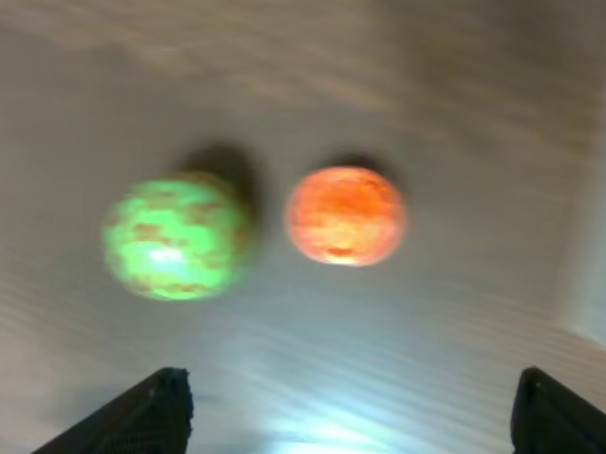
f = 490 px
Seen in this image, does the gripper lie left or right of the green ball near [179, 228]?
Right

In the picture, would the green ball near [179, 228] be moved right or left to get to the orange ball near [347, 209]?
Right

